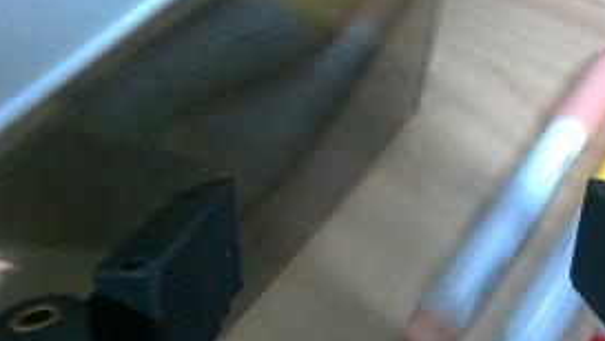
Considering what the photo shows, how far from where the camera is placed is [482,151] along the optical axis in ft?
0.57

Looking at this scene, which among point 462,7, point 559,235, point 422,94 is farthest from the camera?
point 462,7

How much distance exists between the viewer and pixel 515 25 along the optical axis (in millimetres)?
202

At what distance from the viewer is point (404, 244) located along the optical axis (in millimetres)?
159

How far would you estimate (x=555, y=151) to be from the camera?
0.16 m

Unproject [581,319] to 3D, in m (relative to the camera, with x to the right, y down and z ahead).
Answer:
(0.085, 0.046, 0.136)

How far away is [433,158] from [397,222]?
0.096ft

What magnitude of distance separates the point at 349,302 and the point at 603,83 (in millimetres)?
120

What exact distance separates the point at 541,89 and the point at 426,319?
4.11 inches

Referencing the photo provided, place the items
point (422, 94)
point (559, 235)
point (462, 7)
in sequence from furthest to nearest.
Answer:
point (462, 7)
point (422, 94)
point (559, 235)

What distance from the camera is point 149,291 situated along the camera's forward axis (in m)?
0.07

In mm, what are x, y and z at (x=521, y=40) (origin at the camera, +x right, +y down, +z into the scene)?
(94, -55, 197)

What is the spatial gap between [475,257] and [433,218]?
0.02 m

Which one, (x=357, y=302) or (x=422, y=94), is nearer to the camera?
(x=357, y=302)

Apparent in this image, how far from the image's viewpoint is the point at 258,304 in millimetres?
158

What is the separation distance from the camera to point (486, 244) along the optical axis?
0.15m

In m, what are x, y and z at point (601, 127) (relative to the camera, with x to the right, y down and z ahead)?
(0.112, -0.016, 0.169)

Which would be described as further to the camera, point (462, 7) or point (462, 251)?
point (462, 7)

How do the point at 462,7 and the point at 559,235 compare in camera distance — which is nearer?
the point at 559,235

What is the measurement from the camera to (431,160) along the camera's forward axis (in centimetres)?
17.4

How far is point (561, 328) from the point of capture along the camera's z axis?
4.95 inches

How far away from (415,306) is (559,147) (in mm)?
75

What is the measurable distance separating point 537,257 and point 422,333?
46mm
